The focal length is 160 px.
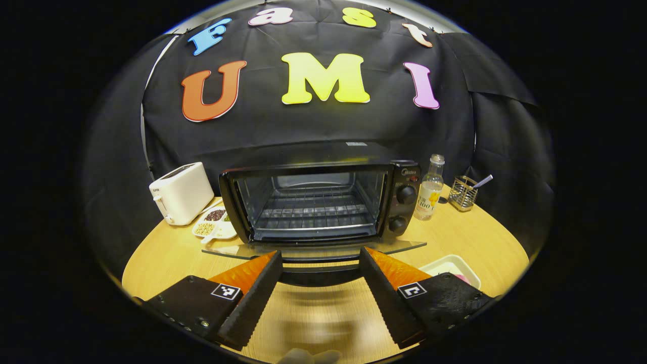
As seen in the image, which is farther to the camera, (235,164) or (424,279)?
(235,164)

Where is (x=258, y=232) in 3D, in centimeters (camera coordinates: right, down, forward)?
(-12.7, 10.9, 29.8)

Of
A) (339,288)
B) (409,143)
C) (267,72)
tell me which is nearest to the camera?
(339,288)

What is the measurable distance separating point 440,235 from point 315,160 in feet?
1.140

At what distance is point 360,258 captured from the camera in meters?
0.141

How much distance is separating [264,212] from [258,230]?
2.11 inches

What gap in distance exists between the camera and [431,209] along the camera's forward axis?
33.3cm

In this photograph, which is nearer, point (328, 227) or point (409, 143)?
point (328, 227)

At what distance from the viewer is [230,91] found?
45.1 cm

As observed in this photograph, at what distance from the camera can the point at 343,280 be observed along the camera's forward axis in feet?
0.422

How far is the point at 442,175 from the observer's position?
0.675 meters

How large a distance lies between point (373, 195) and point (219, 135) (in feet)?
1.909

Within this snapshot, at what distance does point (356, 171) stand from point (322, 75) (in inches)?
20.95

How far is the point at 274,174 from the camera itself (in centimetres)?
22.4

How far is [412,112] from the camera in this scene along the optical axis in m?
0.550

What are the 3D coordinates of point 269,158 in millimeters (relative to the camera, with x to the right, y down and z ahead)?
(-95, -55, 280)

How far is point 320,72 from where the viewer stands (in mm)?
487

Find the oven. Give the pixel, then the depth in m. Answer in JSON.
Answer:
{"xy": [316, 203], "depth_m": 0.386}
